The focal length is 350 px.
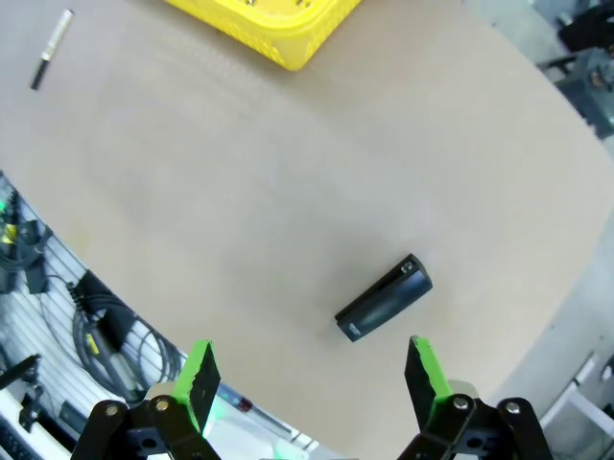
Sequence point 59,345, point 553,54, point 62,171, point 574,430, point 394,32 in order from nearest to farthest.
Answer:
point 394,32 < point 62,171 < point 59,345 < point 553,54 < point 574,430

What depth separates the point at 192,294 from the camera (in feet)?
1.344

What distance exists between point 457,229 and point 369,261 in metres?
0.114

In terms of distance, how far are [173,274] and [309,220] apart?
0.593ft

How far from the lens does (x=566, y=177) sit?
1.247 feet

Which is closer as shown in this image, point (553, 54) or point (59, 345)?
point (59, 345)

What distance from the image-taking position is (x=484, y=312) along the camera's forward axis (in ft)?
1.319

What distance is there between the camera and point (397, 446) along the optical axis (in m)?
0.423

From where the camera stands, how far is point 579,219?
386 mm

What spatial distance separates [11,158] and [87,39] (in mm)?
224

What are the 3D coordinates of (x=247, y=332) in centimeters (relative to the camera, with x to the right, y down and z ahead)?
(-7.3, 11.6, 41.2)

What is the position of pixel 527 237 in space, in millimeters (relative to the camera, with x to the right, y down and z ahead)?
(286, -1, 391)

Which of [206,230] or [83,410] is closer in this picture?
[206,230]

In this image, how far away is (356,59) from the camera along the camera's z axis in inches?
14.71

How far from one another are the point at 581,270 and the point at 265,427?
0.592m

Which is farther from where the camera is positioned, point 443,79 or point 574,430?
point 574,430

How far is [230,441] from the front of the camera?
52.4cm

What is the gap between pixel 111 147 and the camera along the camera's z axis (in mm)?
393

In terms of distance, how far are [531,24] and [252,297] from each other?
1725 mm

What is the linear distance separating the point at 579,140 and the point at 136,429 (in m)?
0.561

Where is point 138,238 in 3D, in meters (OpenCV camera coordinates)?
(-0.213, 0.001, 0.405)

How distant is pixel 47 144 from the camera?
1.295 feet

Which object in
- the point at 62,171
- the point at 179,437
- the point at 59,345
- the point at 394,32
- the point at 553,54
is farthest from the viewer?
the point at 553,54
